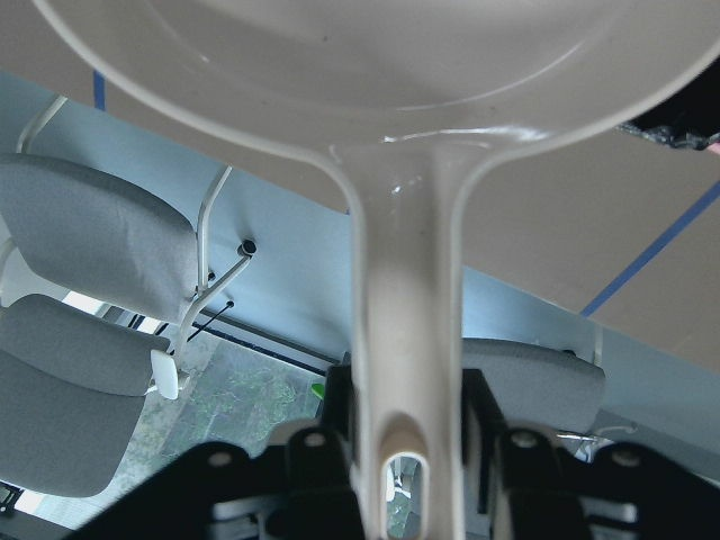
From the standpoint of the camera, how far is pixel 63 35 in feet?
0.398

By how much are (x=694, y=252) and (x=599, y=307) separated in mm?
92

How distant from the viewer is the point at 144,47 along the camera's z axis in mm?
147

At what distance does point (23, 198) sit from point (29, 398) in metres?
0.491

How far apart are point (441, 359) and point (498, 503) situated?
0.159ft

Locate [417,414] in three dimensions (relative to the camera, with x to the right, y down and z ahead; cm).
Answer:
(1.4, 3.9, 14.1)

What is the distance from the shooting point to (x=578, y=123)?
141 mm

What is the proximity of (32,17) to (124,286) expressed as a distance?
940mm

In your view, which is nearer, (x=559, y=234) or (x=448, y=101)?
(x=448, y=101)

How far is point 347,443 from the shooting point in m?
0.116

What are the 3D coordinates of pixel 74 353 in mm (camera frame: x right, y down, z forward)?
(-725, 213, 1298)

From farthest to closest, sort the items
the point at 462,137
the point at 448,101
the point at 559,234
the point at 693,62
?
the point at 559,234 → the point at 448,101 → the point at 462,137 → the point at 693,62

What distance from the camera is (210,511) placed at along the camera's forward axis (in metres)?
0.091

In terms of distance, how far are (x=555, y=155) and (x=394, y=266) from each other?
29.5cm

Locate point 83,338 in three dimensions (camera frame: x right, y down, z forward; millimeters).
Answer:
(-710, 175, 1313)

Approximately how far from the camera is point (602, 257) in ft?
1.442

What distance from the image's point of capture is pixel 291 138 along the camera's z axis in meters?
0.150

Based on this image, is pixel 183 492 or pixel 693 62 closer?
pixel 183 492

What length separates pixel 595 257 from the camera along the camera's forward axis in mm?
441

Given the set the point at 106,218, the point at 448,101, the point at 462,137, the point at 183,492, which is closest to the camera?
the point at 183,492

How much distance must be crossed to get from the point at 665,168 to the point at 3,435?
4.721ft

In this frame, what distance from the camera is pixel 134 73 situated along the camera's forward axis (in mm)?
132

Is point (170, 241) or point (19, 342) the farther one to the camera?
point (19, 342)
